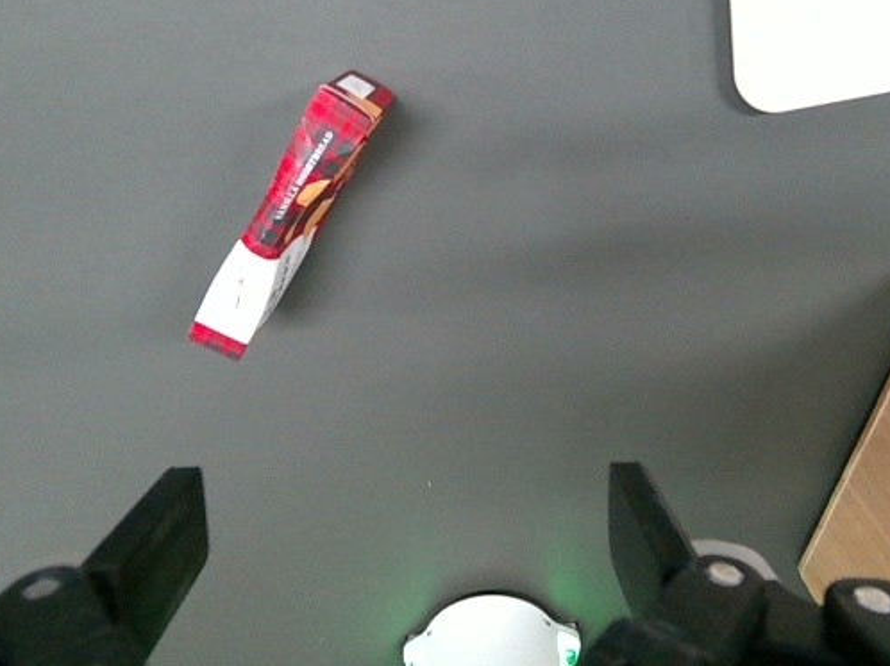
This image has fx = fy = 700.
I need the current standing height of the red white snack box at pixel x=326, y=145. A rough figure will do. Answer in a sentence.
It's 106 mm tall.
